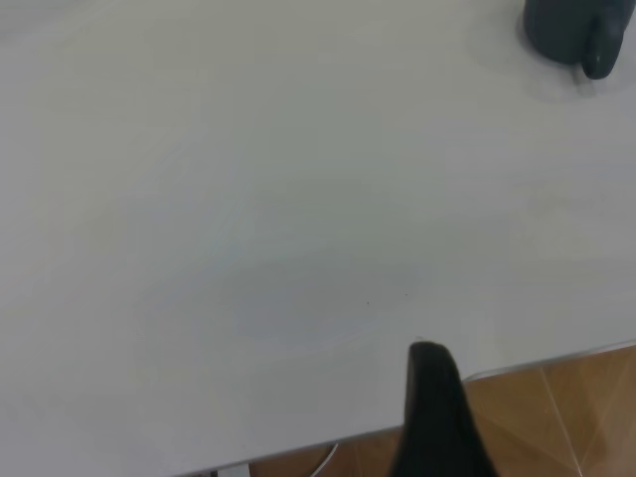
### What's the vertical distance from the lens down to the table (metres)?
~0.434 meters.

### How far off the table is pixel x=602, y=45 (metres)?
~0.049 meters.

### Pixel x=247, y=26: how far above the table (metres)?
~0.000 meters.

